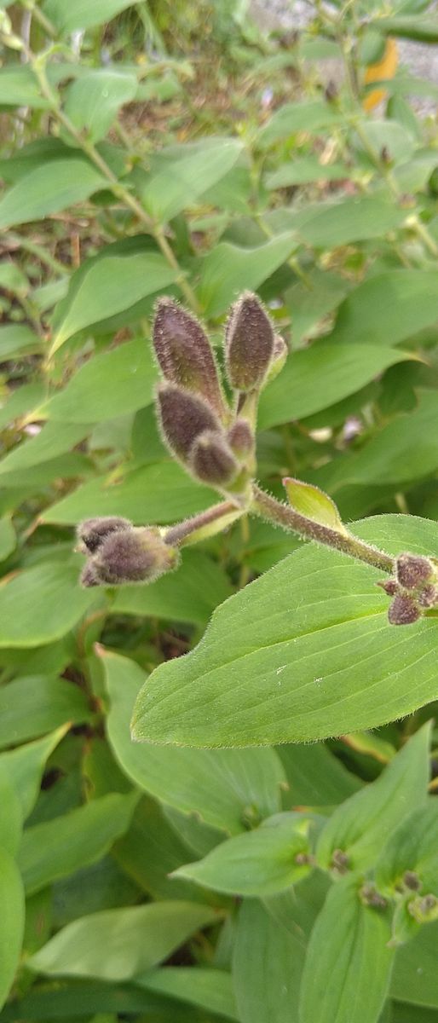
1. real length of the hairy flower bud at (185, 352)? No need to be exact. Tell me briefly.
I'd put the hairy flower bud at (185, 352) at 3 centimeters.
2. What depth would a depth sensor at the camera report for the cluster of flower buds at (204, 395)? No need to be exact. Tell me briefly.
I'd say 22 centimeters.
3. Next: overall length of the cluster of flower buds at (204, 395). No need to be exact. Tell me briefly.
Maybe 4 centimeters.
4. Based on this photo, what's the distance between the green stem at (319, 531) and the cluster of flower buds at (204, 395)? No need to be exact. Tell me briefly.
It comes to 4 centimeters.
